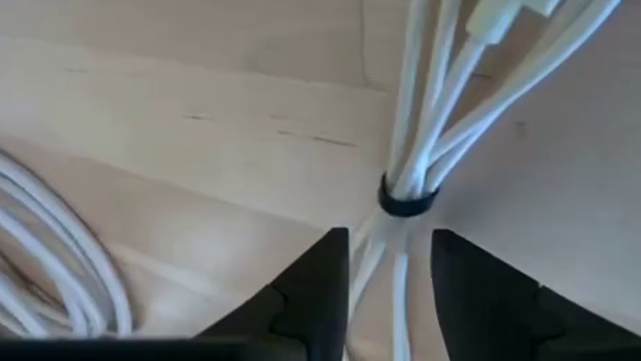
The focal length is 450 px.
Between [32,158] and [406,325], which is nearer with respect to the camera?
[406,325]

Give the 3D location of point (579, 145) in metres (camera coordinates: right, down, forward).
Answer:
(0.049, -0.007, 0.082)

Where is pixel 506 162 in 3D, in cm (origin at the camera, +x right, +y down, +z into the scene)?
(3.9, -0.4, 9.1)

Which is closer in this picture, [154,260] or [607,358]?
[607,358]

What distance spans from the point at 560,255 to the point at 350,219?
0.053 meters

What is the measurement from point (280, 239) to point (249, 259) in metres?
0.022

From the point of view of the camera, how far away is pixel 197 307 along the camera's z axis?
8.17 inches

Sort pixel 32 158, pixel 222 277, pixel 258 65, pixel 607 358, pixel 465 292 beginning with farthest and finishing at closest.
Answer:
pixel 32 158, pixel 222 277, pixel 258 65, pixel 465 292, pixel 607 358

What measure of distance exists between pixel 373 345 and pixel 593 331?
10.4 cm

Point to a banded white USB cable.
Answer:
[450, 89]

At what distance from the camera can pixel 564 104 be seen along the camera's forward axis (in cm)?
7.9

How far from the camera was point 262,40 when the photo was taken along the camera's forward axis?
106 mm

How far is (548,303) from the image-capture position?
0.066 metres

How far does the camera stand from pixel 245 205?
0.145 meters

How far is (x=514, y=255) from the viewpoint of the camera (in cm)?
10.4

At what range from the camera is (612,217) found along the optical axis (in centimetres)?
8.6

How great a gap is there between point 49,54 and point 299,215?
0.100 meters

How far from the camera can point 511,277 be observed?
7.6 cm
